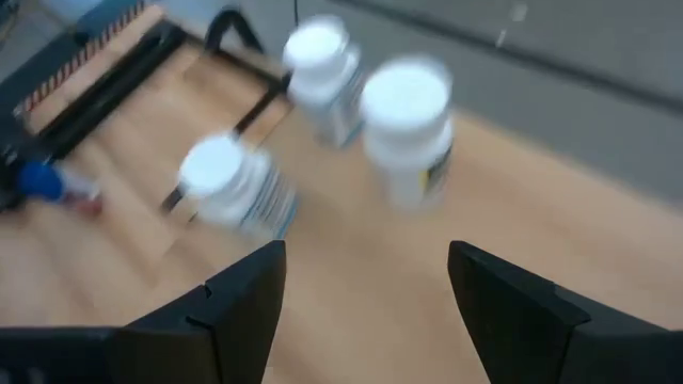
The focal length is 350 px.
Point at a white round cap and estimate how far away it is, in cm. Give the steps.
Position in the image: (211, 163)
Edges: (184, 192), (235, 141)
Apparent size = √((235 − 184)² + (192 − 141)²) = 72 px
Actual size ≈ 4.0 cm
Depth = focal length × actual size / apparent size = 350 × 4.0 / 72 = 19.4 cm
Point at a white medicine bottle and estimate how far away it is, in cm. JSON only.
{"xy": [238, 188], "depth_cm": 19.1}
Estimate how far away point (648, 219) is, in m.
0.20
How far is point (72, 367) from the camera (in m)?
0.04
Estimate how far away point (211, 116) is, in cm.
54.8
